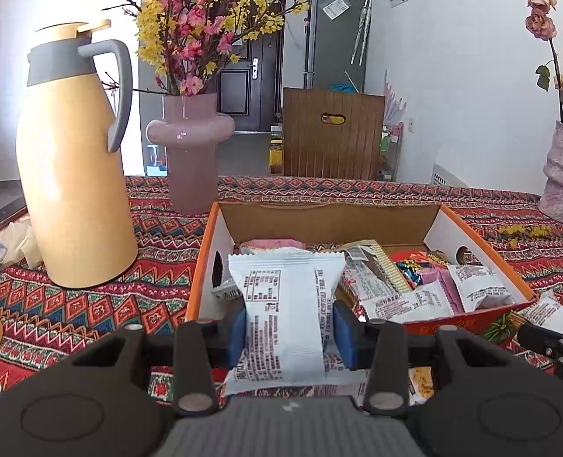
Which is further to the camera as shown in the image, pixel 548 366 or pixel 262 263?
pixel 548 366

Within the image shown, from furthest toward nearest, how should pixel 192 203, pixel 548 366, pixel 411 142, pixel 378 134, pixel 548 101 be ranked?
pixel 411 142
pixel 378 134
pixel 548 101
pixel 192 203
pixel 548 366

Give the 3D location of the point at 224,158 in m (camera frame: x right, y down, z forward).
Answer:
(-0.624, -0.771, 3.501)

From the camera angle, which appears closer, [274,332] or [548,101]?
[274,332]

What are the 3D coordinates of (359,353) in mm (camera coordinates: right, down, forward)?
(24, 39, 94)

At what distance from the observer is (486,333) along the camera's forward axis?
0.839 ft

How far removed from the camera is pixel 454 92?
1318 millimetres

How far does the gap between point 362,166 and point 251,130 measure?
3.679 metres

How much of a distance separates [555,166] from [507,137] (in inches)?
19.22

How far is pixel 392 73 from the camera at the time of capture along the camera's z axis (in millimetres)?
2108

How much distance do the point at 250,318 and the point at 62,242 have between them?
31.0cm

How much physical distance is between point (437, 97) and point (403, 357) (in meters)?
1.786

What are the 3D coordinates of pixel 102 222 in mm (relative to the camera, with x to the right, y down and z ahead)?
(-207, -7, 339)

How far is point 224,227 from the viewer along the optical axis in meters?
0.415

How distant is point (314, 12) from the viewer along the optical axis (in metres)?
2.535

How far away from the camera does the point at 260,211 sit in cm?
42.6

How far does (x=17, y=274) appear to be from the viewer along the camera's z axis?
1.149 feet

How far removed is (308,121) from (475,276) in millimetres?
1023

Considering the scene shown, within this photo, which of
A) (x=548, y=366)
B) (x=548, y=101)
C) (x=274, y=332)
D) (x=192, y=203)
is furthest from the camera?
(x=548, y=101)

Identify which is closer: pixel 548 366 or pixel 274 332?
pixel 274 332

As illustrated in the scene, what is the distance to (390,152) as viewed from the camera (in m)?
2.047

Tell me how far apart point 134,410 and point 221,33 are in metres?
0.484

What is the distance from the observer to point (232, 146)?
12.925 ft
